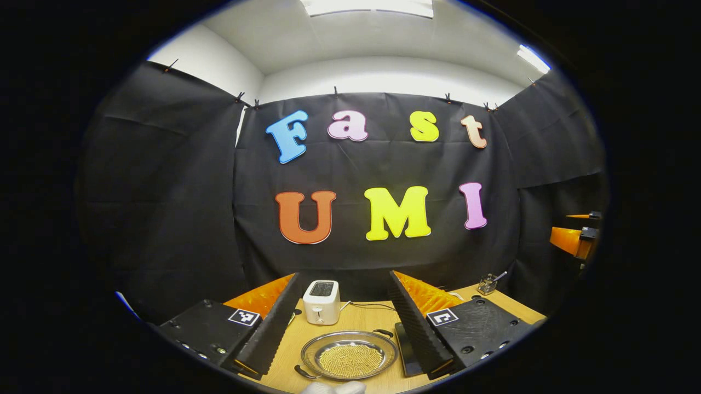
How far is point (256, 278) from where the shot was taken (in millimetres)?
768

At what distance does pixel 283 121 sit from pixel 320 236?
764mm

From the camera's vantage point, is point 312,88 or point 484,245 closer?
point 484,245

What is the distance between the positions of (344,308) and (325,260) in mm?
282

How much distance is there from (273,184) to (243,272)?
1.868ft

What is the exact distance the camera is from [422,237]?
2.578 ft

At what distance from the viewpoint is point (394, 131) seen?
0.868 metres

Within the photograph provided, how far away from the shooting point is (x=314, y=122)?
87.5 cm

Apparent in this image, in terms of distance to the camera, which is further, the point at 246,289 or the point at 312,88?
the point at 312,88

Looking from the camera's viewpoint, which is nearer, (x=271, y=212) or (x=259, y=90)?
(x=271, y=212)

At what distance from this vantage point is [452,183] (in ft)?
2.694

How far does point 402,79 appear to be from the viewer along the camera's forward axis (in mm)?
1034

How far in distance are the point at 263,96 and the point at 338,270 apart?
1496 mm

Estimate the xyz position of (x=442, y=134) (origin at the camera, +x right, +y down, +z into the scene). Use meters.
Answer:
(0.558, -0.438, 0.869)

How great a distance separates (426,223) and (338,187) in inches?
18.58

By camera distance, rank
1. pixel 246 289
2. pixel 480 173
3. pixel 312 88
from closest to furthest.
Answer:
pixel 246 289, pixel 480 173, pixel 312 88

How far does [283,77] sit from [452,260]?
1942 mm

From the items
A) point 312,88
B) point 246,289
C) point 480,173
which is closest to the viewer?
point 246,289

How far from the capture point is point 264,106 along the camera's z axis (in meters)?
0.891

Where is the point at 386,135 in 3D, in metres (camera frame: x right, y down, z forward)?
(0.203, -0.390, 0.864)

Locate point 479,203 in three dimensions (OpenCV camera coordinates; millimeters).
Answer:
(730, 23, 783)

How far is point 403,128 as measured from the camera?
872mm

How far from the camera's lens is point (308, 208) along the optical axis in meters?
0.809
